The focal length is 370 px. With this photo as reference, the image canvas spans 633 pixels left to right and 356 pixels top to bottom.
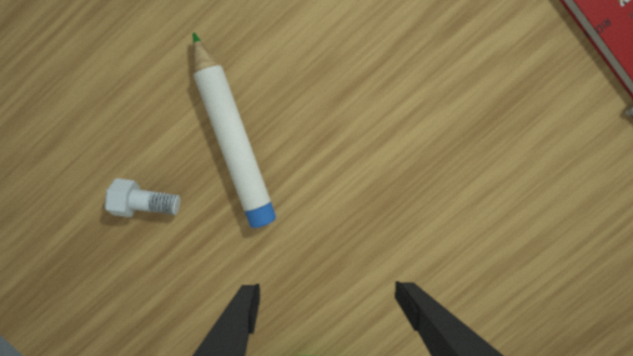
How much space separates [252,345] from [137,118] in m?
0.158

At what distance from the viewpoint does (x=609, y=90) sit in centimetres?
23.4

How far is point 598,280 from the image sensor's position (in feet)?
0.825

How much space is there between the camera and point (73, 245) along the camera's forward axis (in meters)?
0.223

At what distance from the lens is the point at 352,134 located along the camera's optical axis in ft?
0.741

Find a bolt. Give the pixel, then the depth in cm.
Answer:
(136, 199), 20.7 cm

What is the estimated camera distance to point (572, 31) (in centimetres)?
22.7

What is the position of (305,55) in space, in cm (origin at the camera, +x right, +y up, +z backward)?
(-0.7, 7.1, -21.7)

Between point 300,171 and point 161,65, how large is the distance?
0.331 feet

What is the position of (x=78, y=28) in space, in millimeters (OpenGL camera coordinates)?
(-135, 84, -206)

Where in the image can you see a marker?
[231,136]

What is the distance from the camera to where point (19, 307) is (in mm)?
226

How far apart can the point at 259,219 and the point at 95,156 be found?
0.341 feet

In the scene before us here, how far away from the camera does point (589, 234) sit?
24.6 cm

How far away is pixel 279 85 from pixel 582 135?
7.43 inches

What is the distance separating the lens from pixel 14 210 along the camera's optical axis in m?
0.218
